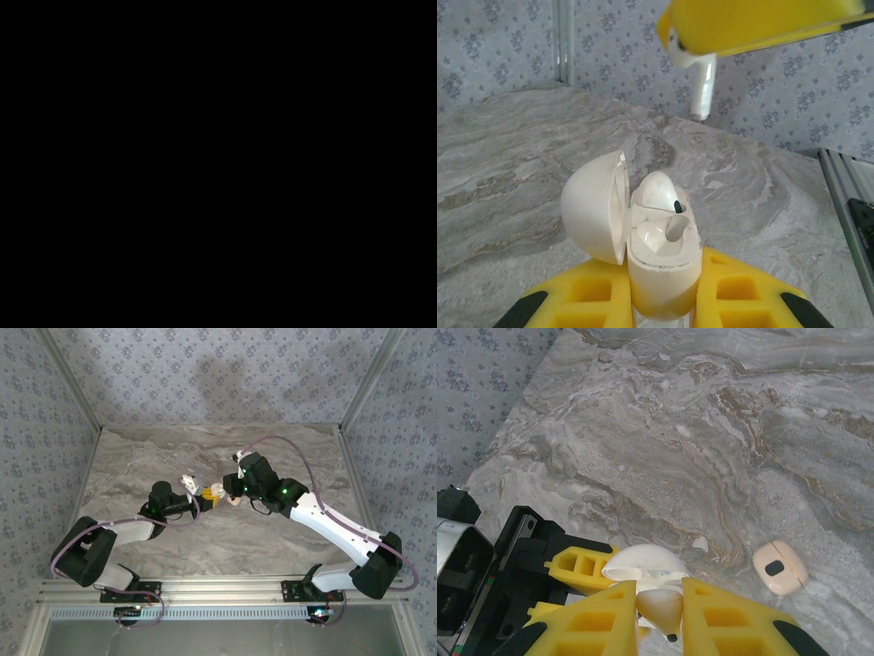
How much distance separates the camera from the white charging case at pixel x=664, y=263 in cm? 6.3cm
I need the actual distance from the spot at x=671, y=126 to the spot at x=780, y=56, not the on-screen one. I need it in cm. 28.6cm
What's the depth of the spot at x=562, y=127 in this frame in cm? 51.3cm
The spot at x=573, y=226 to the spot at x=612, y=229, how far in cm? 1.1cm
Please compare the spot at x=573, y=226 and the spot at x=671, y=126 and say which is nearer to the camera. the spot at x=573, y=226
